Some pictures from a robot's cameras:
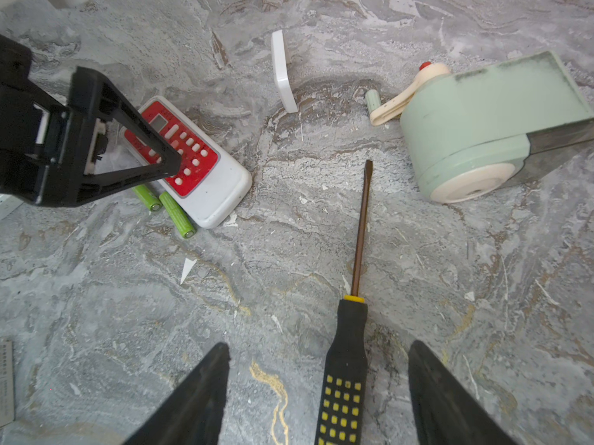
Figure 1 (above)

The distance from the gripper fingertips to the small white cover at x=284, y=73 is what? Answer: 7 inches
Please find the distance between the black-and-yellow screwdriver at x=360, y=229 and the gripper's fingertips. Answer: 4 inches
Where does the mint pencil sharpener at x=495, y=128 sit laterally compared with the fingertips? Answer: Right: 4 inches
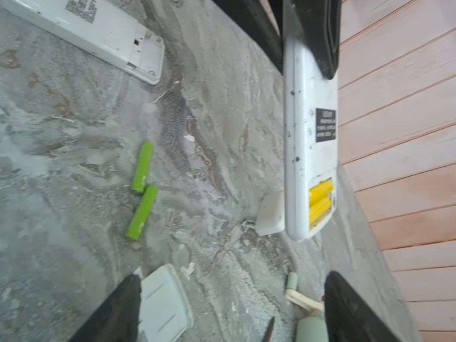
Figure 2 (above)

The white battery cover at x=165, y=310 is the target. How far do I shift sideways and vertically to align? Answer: Left: 2 inches; down: 4 inches
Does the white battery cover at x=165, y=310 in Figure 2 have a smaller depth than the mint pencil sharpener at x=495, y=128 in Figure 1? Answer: No
